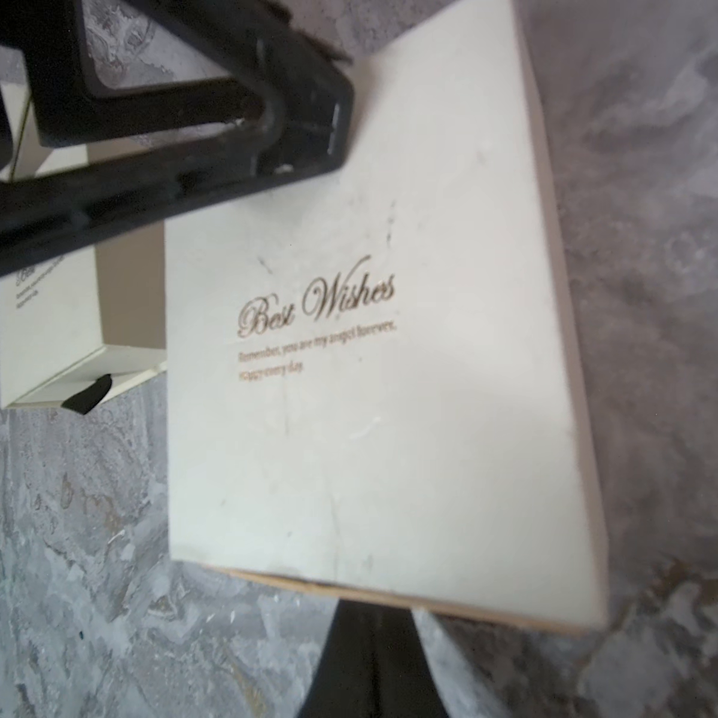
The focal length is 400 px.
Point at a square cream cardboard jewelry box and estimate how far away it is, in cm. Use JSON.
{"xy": [384, 402], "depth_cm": 7.6}
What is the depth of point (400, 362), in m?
0.075
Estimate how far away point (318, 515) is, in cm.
8.0
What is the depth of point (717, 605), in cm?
7.2
